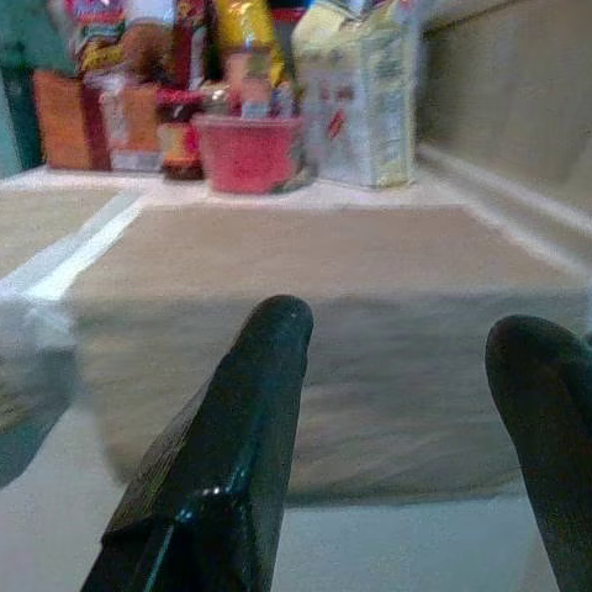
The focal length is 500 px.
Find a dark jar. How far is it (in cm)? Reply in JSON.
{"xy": [178, 105], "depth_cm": 60.8}
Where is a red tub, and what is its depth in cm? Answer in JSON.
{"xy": [249, 154], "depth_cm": 54.3}
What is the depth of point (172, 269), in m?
0.339
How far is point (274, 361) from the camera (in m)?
0.076
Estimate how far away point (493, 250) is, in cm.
40.6
